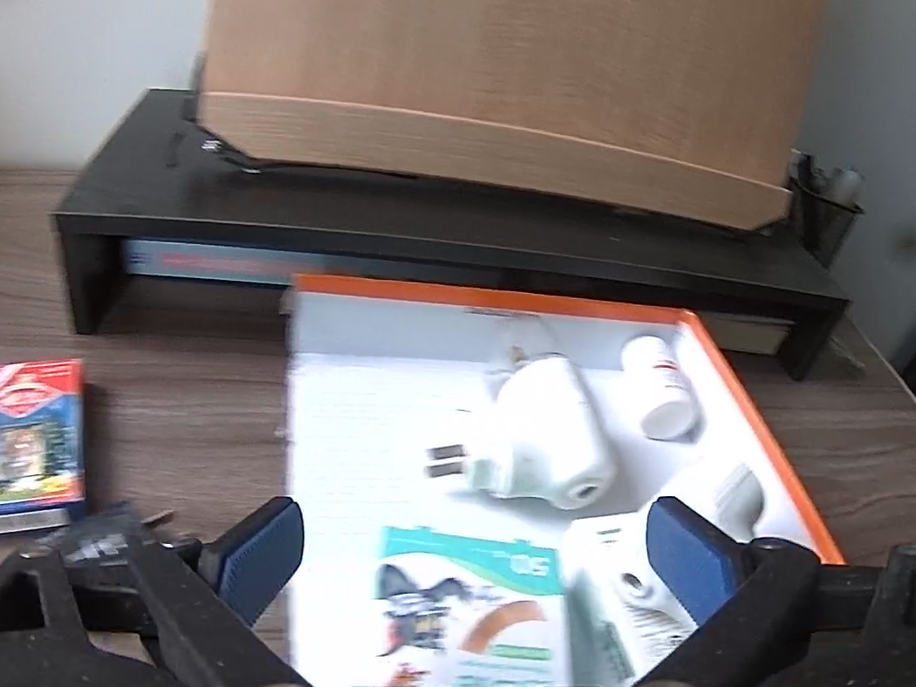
- the white bottle @ column 664, row 391 vs the green plaster box @ column 468, row 601 nearer camera: the green plaster box
- max dimension of the white bottle @ column 664, row 391: 6.4 cm
- camera depth of the white plug-in light @ column 550, row 444: 27.1 cm
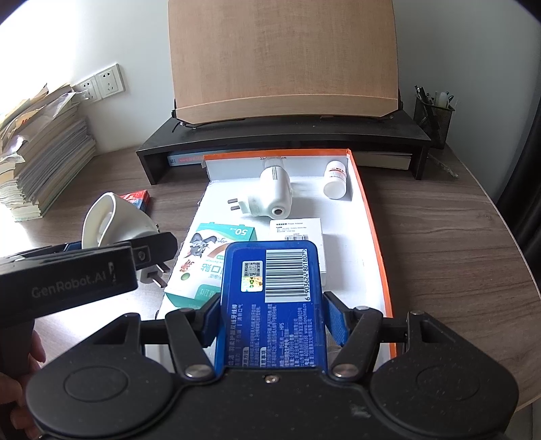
- the barcode @ column 274, row 298 vs the small white bottle @ column 334, row 179 nearer camera: the barcode
- camera depth of the teal box @ column 210, row 257: 25.5 cm
